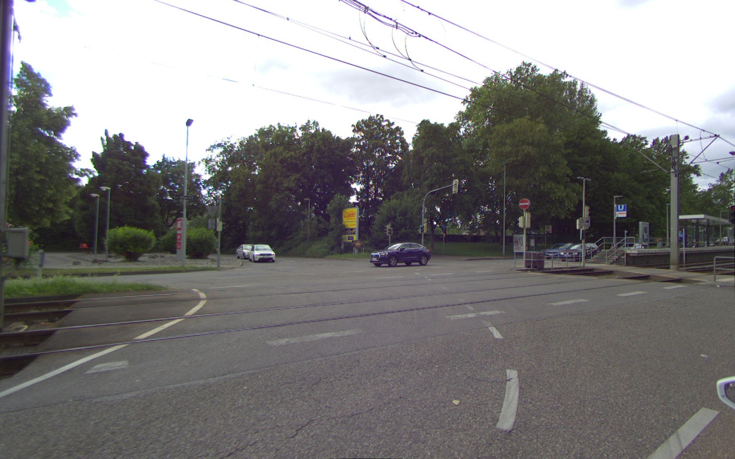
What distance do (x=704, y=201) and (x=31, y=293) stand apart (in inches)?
3933

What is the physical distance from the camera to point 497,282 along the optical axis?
11.6 metres

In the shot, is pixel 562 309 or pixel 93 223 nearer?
pixel 562 309

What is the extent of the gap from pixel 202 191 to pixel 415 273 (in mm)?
62991

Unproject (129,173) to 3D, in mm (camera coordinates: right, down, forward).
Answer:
(-26933, -6295, 42080)

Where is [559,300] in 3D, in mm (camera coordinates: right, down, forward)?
(4203, 1445, 8377)

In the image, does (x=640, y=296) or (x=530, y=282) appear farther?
(x=530, y=282)

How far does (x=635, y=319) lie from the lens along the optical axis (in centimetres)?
665

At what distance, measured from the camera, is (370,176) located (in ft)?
163

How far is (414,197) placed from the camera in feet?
137

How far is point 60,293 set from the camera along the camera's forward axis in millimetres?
9048

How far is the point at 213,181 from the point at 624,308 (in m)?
68.4

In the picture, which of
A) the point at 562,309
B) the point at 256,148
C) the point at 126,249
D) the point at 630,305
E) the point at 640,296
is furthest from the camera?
the point at 256,148

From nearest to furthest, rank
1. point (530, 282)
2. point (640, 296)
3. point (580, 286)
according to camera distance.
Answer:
1. point (640, 296)
2. point (580, 286)
3. point (530, 282)

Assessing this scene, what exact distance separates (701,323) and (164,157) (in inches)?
2993

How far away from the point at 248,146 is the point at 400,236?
3244 cm

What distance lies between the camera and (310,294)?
28.3ft

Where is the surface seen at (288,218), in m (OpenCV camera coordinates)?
(-10.16, -1.67, 46.79)

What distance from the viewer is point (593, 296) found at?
29.9 ft

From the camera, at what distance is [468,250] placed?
4004 centimetres

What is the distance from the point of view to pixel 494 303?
7.73 meters

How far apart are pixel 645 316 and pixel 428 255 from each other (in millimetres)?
19224

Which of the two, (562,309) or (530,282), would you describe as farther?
(530,282)
